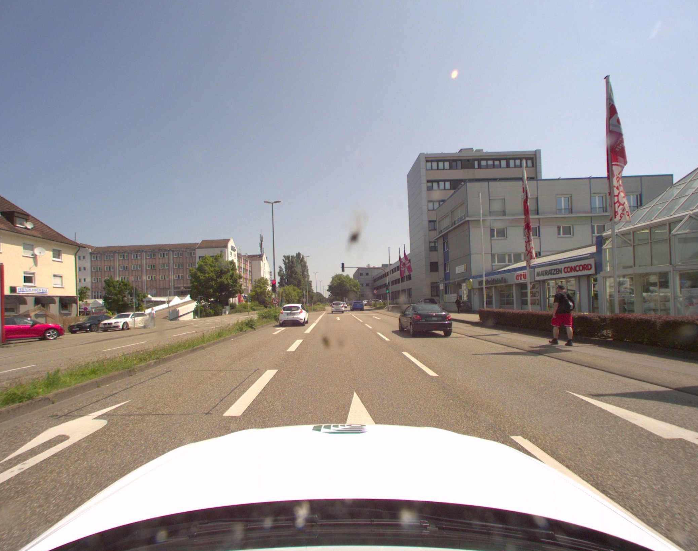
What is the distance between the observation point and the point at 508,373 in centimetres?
657

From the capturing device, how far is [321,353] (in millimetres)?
9559

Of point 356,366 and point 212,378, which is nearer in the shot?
point 212,378

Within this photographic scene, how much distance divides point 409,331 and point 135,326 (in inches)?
948

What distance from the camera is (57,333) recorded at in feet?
64.0

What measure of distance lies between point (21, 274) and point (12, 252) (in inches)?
84.1

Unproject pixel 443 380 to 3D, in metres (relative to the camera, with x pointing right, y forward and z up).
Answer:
(1.77, 6.11, -1.96)

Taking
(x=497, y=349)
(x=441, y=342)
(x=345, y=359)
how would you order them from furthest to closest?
(x=441, y=342) > (x=497, y=349) > (x=345, y=359)

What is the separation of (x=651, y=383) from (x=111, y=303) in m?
60.7

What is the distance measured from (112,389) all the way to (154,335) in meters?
15.6

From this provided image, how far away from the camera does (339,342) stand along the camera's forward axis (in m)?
11.8

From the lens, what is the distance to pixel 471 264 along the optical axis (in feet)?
119

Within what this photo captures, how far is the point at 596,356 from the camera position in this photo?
7.96 meters

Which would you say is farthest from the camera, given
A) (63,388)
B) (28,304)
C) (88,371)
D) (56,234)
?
(56,234)

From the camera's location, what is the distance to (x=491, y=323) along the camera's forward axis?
1636 centimetres

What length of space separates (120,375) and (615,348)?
1221 centimetres

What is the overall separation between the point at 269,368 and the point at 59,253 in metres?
41.0

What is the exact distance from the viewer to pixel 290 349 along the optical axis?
33.9ft

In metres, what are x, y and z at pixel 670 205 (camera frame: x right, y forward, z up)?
(14.69, 15.99, 3.12)

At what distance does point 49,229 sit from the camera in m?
35.4

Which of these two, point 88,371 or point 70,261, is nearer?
point 88,371

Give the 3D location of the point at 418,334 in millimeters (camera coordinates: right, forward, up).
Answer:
(2680, 12838, -2307)

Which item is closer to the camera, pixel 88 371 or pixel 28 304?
pixel 88 371
